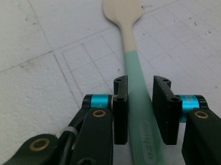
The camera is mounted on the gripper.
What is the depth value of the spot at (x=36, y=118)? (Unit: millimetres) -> About 113mm.
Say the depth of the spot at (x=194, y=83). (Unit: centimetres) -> About 11.5cm.
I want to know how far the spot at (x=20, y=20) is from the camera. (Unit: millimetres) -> About 174mm.
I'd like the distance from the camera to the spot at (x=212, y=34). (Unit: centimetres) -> About 14.0cm.
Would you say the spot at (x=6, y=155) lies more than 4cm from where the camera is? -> Yes.
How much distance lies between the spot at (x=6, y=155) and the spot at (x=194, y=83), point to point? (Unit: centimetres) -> About 13.8cm.
